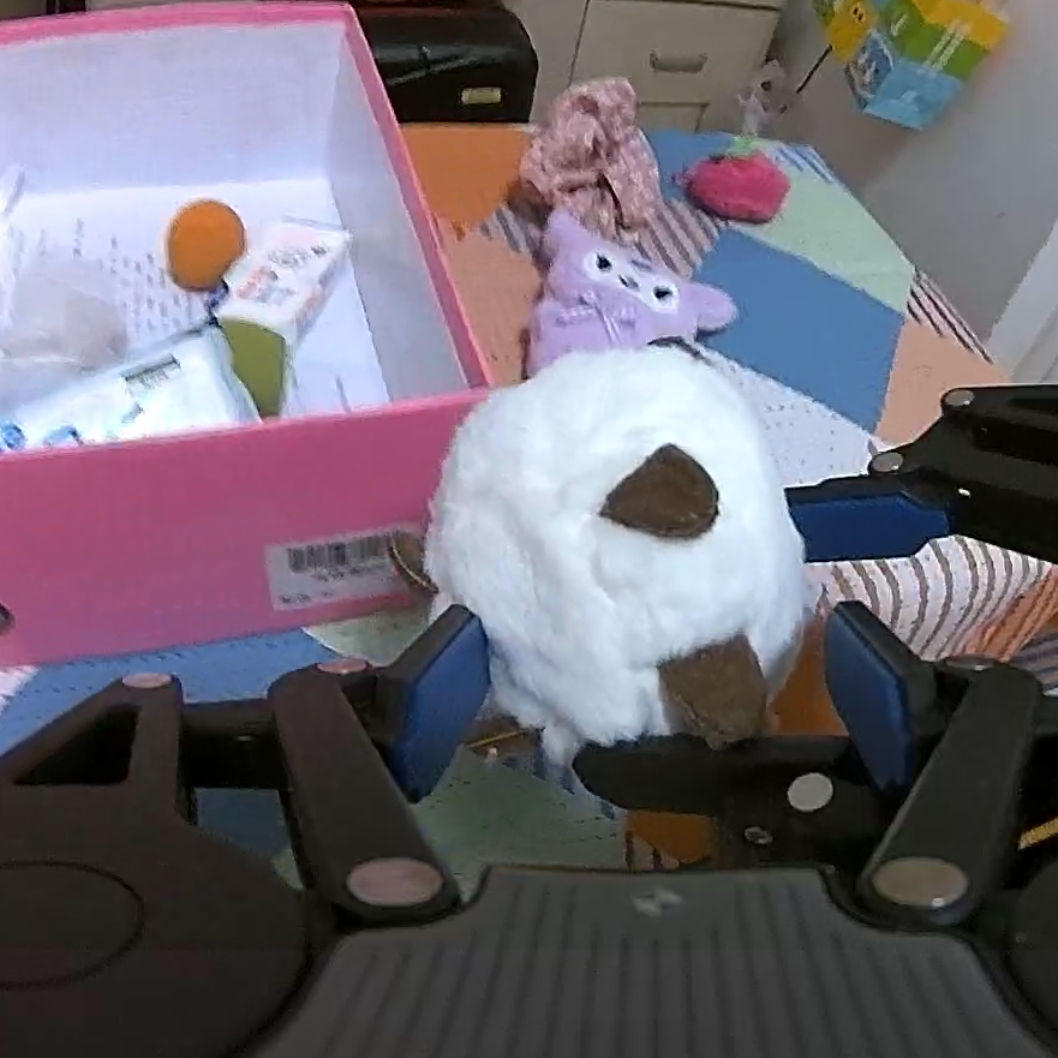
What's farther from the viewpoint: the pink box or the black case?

the black case

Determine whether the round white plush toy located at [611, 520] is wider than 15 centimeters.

nope

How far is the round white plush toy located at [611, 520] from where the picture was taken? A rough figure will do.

approximately 15 centimeters

